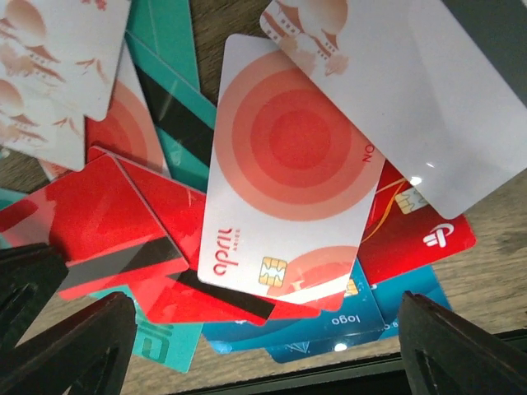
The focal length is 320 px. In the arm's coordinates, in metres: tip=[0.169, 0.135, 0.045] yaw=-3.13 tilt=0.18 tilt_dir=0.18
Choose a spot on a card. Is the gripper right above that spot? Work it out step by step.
Card: pixel (295, 172)
Going straight down, the gripper lands at: (281, 251)
Gap right in the image ≈ 0.004 m
Gap up in the image ≈ 0.033 m
Image right, in the arm's axes = (cos(yaw), sin(yaw)) = (cos(-3.13), sin(-3.13)) = (-1.000, -0.012)
Image up, in the arm's axes = (-sin(yaw), cos(yaw)) = (0.012, -1.000)
Move = gap right * image right + gap up * image up = 0.004 * (-1.000, -0.012) + 0.033 * (0.012, -1.000) = (-0.004, -0.033) m
Goal = tip + move = (0.169, 0.135) + (-0.004, -0.033) = (0.165, 0.102) m
Distance to move = sqrt((-0.004)^2 + (-0.033)^2) = 0.033 m
Lined up (within 0.02 m)? 0.033 >= 0.02, so no
